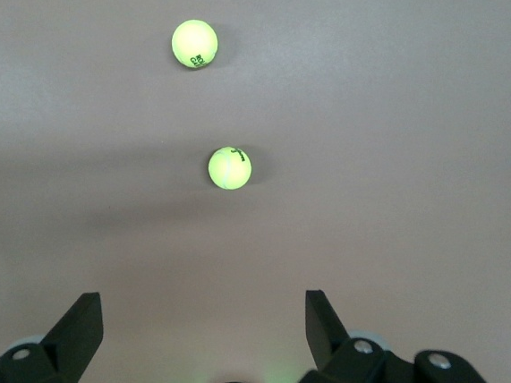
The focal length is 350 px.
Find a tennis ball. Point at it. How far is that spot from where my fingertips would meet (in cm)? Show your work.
Where the fingertips would meet: at (203, 297), depth ≈ 16.4 cm
Tennis ball: at (193, 42), depth ≈ 48.2 cm
Forward = object depth − fingertip depth = 48.2 − 16.4 = 31.8 cm
Right of the fingertips ≈ -3.5 cm
Down from the fingertips ≈ -24.0 cm
Total distance = √(forward² + right² + down²) = √(31.8² + (-3.5)² + (-24.0)²) = 40.0 cm
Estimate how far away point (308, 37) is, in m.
0.54
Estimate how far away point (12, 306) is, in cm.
65.5
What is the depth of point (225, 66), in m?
0.55
